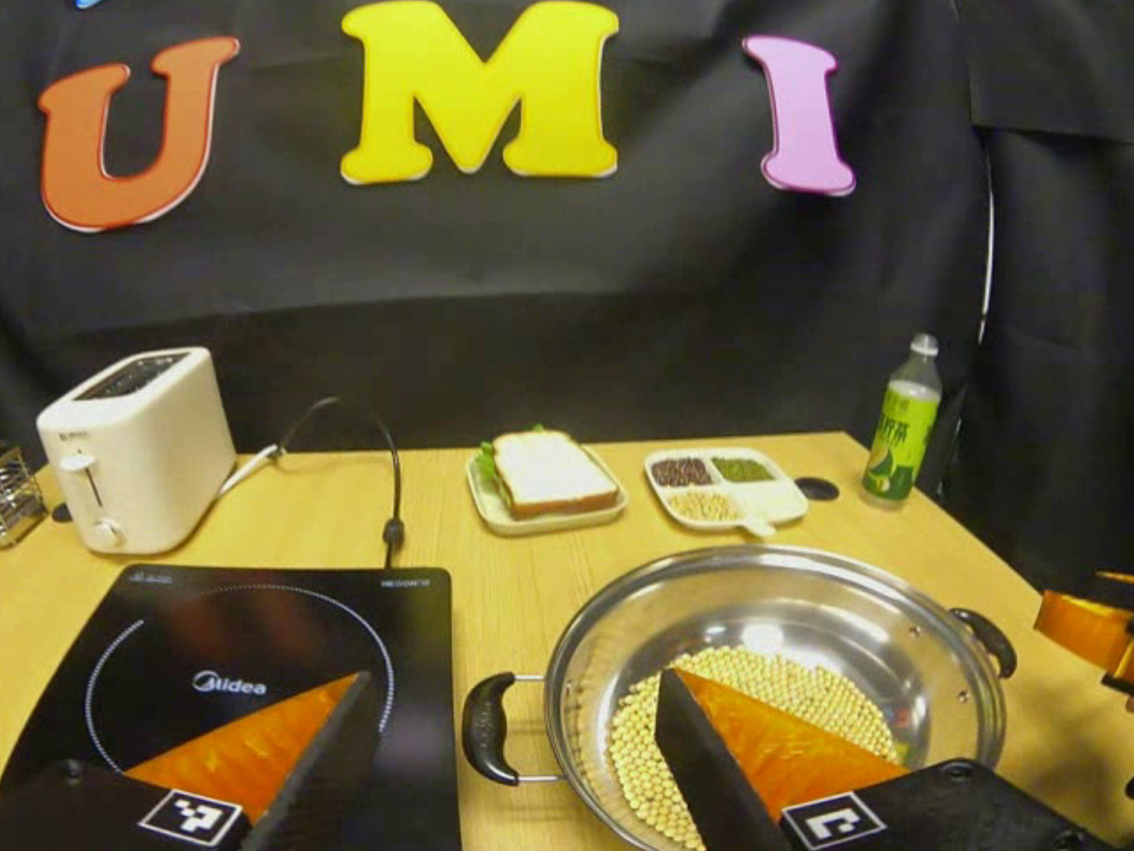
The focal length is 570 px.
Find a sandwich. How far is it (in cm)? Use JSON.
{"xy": [544, 472], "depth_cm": 54.7}
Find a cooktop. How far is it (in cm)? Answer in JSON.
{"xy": [206, 640], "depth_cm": 29.6}
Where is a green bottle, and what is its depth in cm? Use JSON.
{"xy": [915, 387], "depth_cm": 45.3}
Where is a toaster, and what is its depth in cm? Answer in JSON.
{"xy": [135, 437], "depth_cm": 39.0}
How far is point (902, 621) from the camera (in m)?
0.286
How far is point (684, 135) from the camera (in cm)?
60.5
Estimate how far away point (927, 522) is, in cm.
48.4
